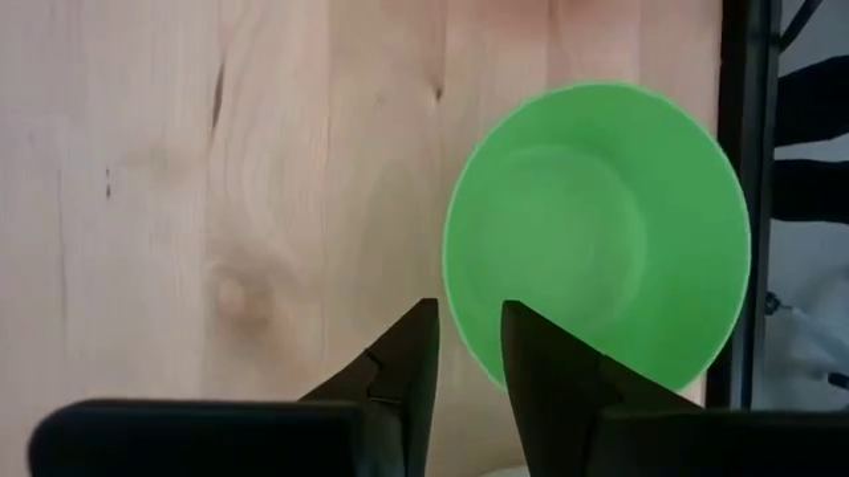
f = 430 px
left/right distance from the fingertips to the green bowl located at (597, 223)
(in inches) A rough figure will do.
3 to the right

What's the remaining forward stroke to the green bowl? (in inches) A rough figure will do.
4

